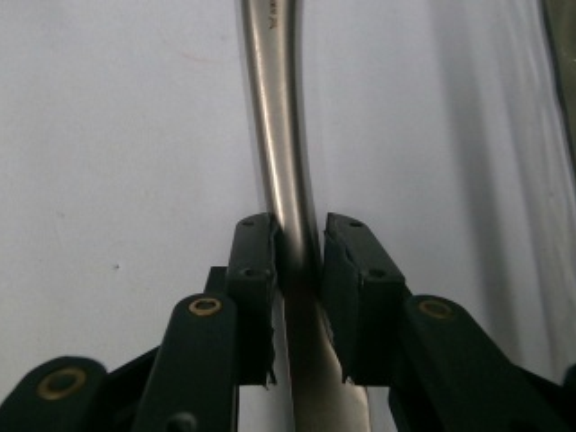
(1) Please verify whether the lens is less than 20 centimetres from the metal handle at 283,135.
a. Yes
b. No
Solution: a
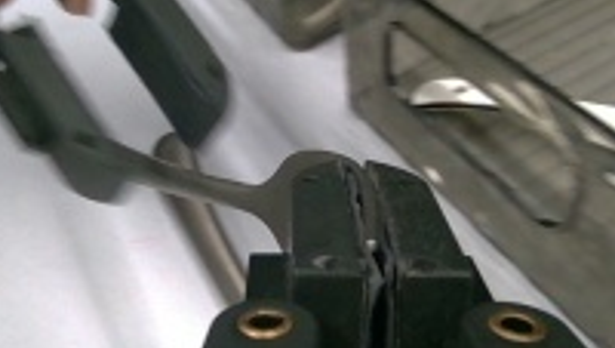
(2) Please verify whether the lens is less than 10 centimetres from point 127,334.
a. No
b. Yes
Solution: a
